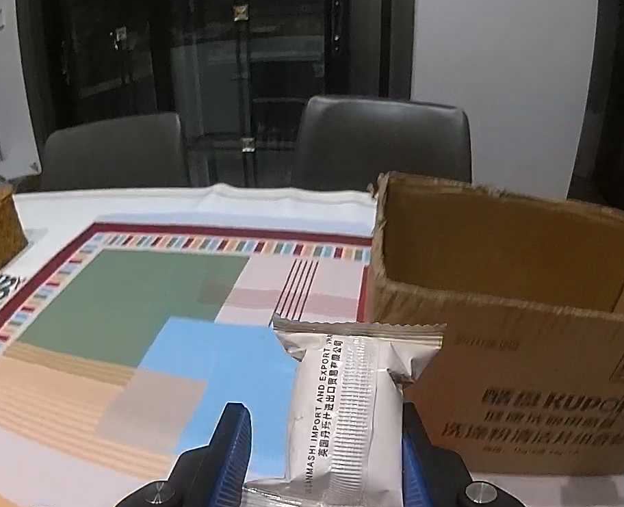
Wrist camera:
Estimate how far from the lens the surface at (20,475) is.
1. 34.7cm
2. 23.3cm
2. 23.3cm
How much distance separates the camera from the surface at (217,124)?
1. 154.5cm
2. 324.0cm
1. 154.5cm
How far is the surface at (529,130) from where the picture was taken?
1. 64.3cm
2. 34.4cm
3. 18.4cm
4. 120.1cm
4. 120.1cm
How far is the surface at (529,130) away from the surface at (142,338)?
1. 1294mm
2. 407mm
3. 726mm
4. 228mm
1. 1294mm
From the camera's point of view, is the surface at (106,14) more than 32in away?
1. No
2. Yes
2. Yes
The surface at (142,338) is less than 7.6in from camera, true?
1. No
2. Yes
1. No
